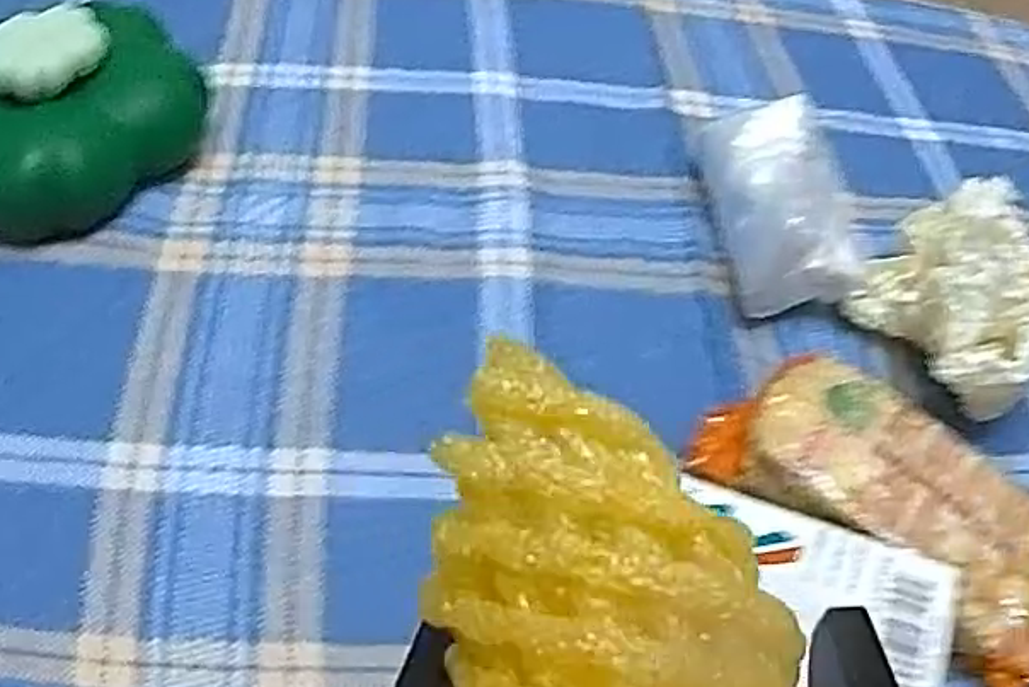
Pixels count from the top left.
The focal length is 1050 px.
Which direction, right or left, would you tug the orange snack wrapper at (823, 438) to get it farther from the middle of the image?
Right
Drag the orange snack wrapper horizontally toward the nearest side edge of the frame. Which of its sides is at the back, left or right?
Left
